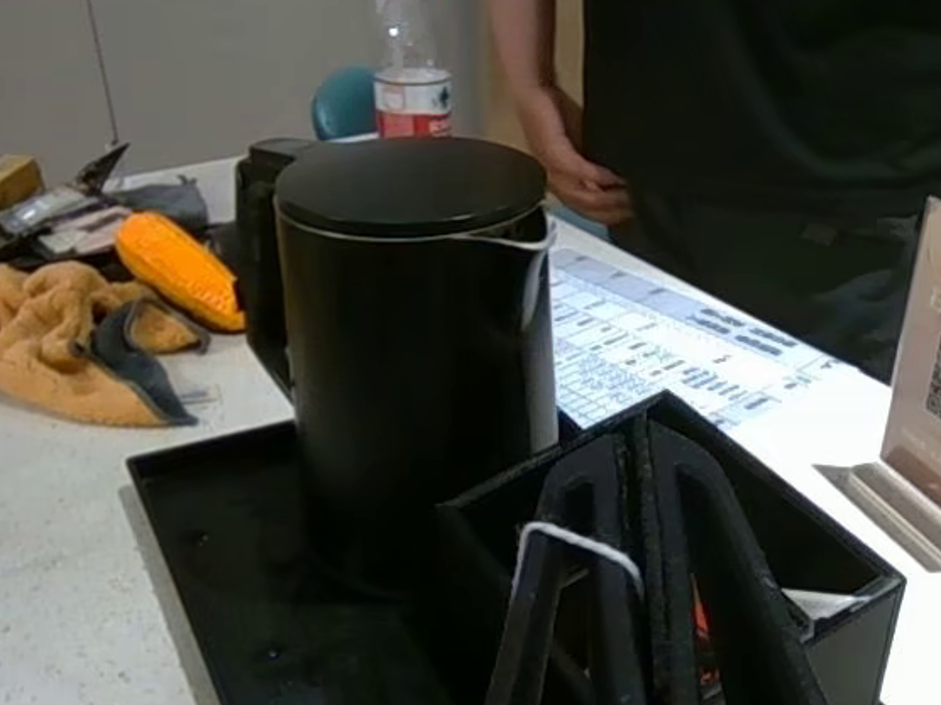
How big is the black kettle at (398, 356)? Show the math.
Actual size ~ 19.6 cm
Edges: (391, 141), (406, 559)
Size in pixels = sqrt((406 - 391)**2 + (559 - 141)**2) = 418 px
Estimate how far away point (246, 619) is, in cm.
52.5
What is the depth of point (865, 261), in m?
0.874
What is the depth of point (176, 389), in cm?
74.0
